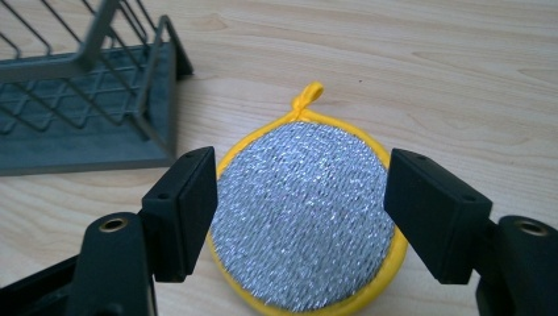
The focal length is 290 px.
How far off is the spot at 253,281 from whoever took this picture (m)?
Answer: 0.146 metres
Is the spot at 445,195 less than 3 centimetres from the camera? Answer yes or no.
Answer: no
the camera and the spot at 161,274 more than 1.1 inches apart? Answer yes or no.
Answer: yes
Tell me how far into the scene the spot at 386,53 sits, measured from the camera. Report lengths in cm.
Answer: 23.6 centimetres
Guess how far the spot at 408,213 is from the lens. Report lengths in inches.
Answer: 3.4 inches
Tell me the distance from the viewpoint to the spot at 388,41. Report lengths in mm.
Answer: 241 millimetres
